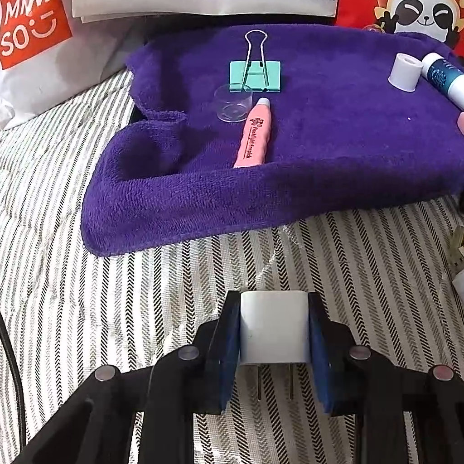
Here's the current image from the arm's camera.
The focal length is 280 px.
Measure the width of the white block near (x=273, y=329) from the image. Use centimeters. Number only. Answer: 2.6
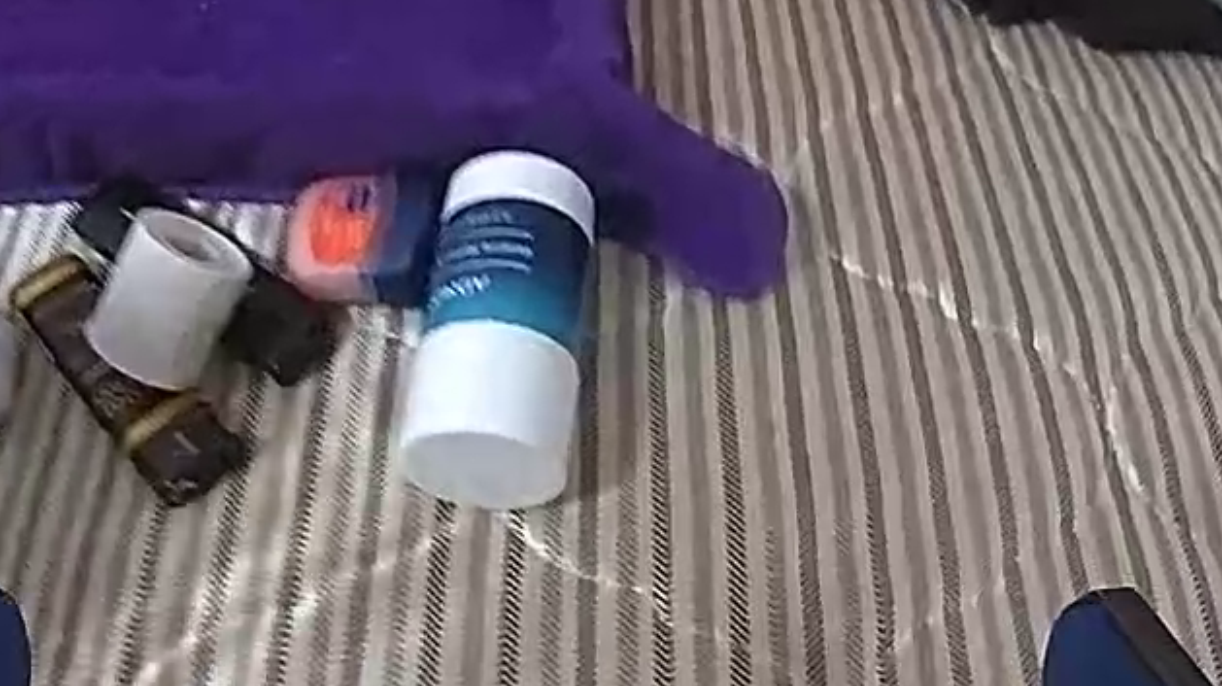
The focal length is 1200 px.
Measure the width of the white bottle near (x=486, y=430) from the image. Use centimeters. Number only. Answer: 3.2
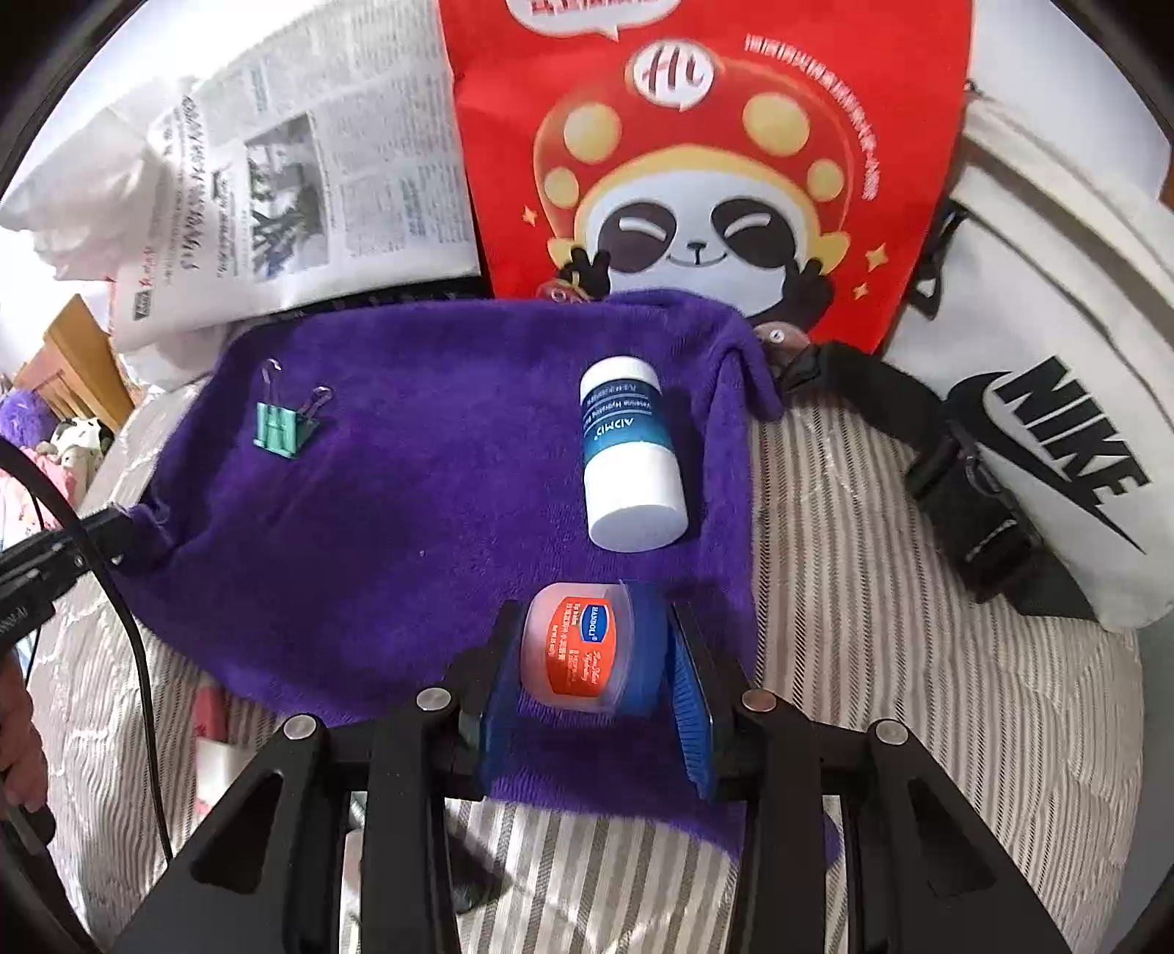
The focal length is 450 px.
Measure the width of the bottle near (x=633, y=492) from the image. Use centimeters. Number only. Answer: 3.3
